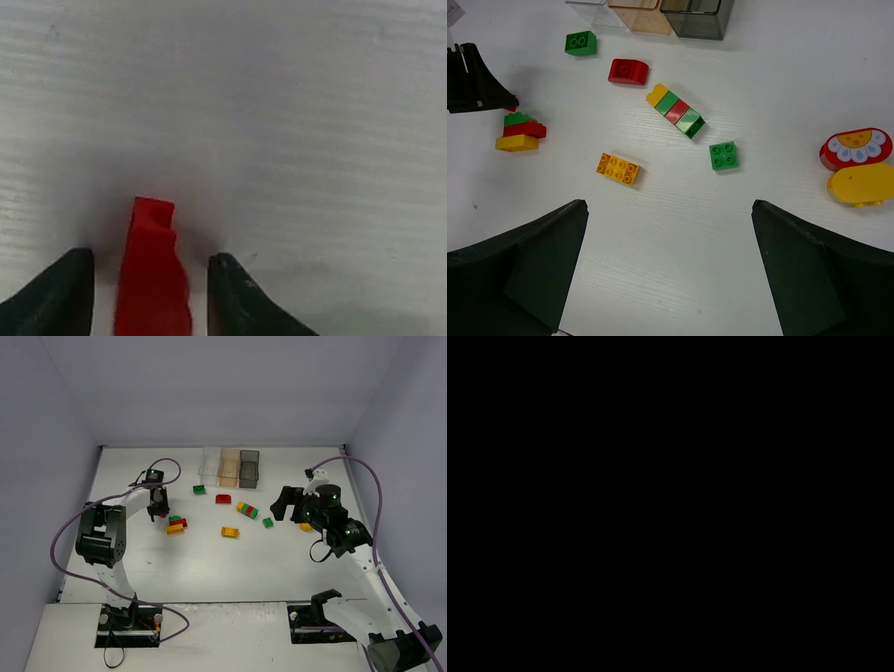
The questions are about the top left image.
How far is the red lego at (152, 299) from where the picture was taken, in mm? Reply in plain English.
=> The camera is separated from the red lego at (152, 299) by 138 mm.
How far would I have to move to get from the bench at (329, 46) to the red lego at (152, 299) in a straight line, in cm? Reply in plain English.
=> The straight-line distance between the bench at (329, 46) and the red lego at (152, 299) is 6.9 cm.
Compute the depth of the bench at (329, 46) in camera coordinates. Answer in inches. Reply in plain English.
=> Seen from the camera, the bench at (329, 46) lies at a depth of 5.4 in.
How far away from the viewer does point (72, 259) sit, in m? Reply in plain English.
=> In camera coordinates, point (72, 259) has a depth of 0.133 m.
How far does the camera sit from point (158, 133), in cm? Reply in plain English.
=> In this image, the depth of point (158, 133) is roughly 13.9 cm.
